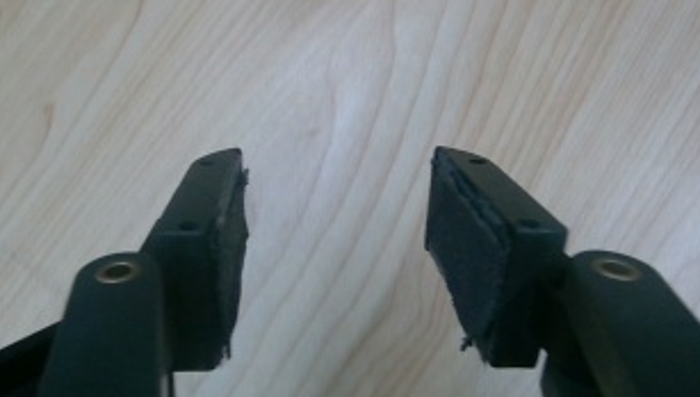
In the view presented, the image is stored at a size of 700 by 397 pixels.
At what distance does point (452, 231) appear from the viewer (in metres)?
0.097

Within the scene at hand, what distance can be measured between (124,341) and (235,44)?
162 millimetres

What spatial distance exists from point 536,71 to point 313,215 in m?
0.093

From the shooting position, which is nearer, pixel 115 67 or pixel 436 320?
pixel 436 320

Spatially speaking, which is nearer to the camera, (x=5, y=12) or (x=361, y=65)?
(x=361, y=65)

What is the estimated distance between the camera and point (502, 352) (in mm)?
84

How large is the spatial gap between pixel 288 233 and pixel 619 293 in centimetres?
11.4

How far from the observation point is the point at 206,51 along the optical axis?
0.198 m

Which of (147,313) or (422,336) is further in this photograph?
(422,336)

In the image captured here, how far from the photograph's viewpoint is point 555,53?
0.182 metres

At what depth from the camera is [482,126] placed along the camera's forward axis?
0.175 metres

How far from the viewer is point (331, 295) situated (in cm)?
15.9

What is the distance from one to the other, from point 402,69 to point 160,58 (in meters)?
0.100

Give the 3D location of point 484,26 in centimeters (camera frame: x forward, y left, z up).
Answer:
(18.9, -5.0, 6.4)

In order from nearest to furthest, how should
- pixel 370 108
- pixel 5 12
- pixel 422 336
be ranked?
pixel 422 336, pixel 370 108, pixel 5 12

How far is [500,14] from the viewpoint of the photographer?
7.49 inches

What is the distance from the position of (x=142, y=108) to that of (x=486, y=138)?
132mm

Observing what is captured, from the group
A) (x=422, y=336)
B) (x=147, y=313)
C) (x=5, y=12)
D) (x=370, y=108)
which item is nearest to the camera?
(x=147, y=313)

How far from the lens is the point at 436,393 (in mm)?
145

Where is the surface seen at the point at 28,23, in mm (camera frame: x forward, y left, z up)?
(217, 150, 82)

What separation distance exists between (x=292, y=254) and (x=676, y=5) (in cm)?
16.0

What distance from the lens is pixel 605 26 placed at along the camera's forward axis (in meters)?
0.184

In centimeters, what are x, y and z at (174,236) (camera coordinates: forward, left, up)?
(7.3, 2.7, -0.6)
